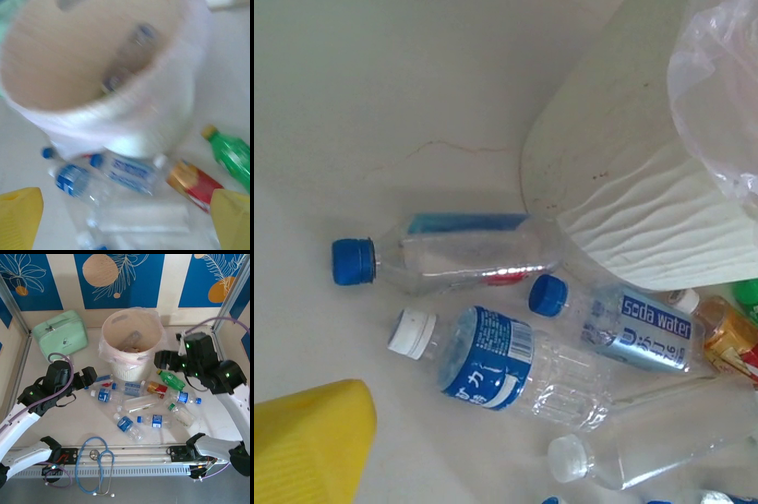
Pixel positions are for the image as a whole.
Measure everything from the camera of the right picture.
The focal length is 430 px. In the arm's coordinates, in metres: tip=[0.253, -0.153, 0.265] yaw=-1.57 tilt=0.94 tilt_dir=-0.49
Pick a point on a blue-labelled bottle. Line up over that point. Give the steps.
Blue-labelled bottle: pixel (504, 367)
Spot straight below the gripper: (383, 397)
Gap right in the image ≈ 0.061 m
Gap up in the image ≈ 0.018 m
Image right, in the arm's axes = (cos(yaw), sin(yaw)) = (cos(-1.57), sin(-1.57)) = (0.001, -1.000)
Image up, in the arm's axes = (-sin(yaw), cos(yaw)) = (1.000, 0.001)
Move = gap right × image right + gap up × image up = 0.061 × (0.001, -1.000) + 0.018 × (1.000, 0.001) = (0.018, -0.061) m
New position = tip + move = (0.253, -0.153) + (0.018, -0.061) = (0.271, -0.214) m
Distance to move = √(0.018² + (-0.061)²) = 0.064 m
Lined up already (within 0.02 m)? 0.064 ≥ 0.02, so no
